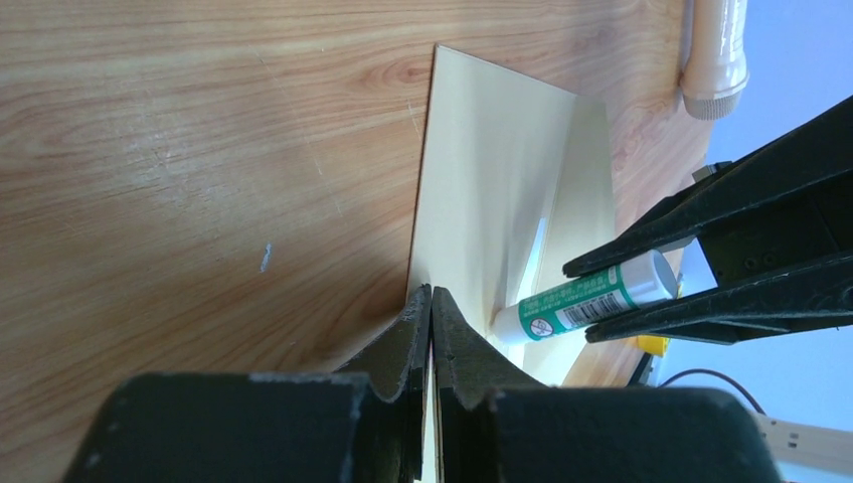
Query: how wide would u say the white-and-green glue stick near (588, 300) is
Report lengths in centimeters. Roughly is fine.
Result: Approx. 2 centimeters.
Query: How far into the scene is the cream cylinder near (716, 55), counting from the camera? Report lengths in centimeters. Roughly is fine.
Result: Approx. 34 centimeters.
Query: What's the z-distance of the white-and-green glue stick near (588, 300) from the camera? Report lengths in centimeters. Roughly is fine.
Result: Approx. 16 centimeters.
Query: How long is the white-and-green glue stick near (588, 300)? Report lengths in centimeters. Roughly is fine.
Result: Approx. 8 centimeters.
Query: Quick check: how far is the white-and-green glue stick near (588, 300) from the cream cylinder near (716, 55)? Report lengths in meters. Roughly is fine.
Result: Approx. 0.29 meters.
